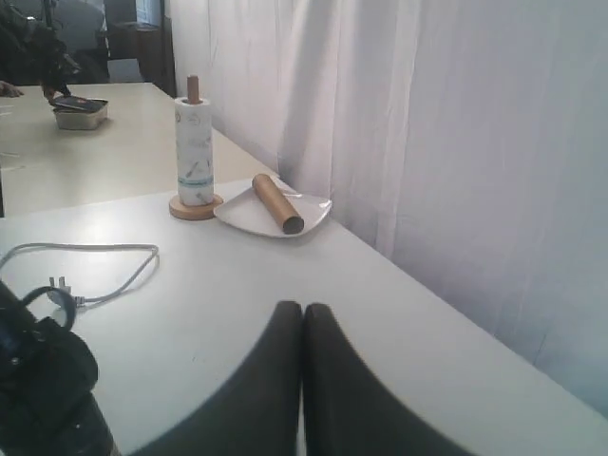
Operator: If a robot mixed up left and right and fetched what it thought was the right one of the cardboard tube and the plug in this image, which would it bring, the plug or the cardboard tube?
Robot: the plug
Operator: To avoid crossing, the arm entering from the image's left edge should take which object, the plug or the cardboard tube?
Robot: the plug
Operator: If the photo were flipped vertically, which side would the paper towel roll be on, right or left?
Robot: left
